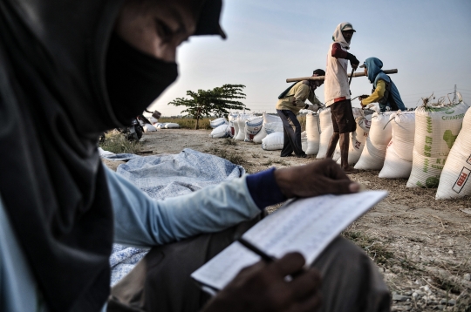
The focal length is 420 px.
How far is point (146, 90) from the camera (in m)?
0.617
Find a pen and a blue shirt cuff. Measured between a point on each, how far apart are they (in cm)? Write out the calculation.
Pen: at (267, 257), depth ~ 56.9 cm
Blue shirt cuff: at (264, 189), depth ~ 73.5 cm
Offset across the image ~ 7.9 cm
Depth offset = 73.5 - 56.9 = 16.6 cm
Straight-line distance = sqrt(offset across the image**2 + depth offset**2) = sqrt(7.9**2 + 16.6**2) = 18.4 cm
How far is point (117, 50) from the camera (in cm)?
57.2
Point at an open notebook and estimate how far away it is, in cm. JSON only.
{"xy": [289, 234], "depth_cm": 60.8}
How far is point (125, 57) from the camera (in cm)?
57.9
